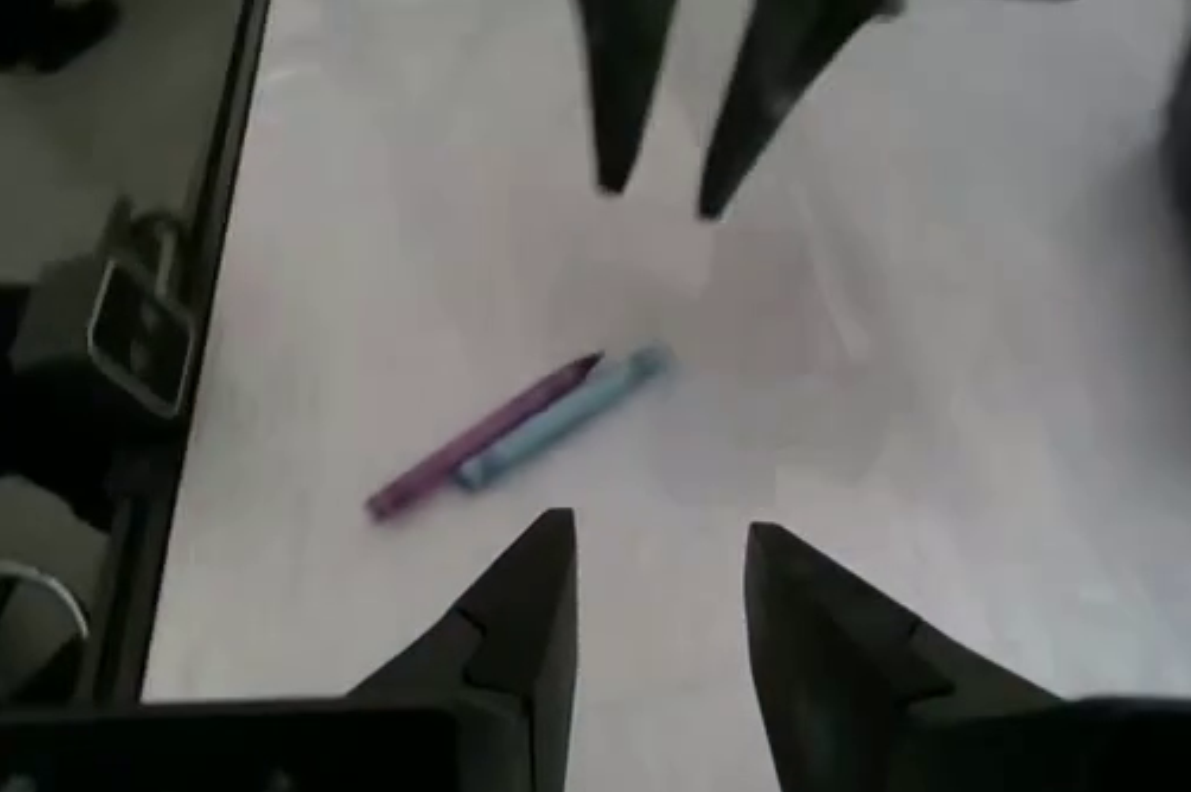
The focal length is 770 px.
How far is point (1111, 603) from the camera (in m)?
0.209
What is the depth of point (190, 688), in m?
0.223
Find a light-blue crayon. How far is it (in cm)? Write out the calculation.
Position in the image: (615, 378)
Edges: (466, 488), (659, 346)
Size in pixels = sqrt((659 - 466)^2 + (488 - 346)^2) = 240 px
Physical size ≈ 8.2 cm
Distance = focal length * physical size / size in pixels = 770 * 8.2 / 240 = 26.3 cm
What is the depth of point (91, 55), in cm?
172.5
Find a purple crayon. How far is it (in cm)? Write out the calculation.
Position in the image: (430, 473)
Edges: (371, 515), (601, 356)
Size in pixels = sqrt((601 - 371)^2 + (515 - 356)^2) = 280 px
Physical size ≈ 9.3 cm
Distance = focal length * physical size / size in pixels = 770 * 9.3 / 280 = 25.6 cm
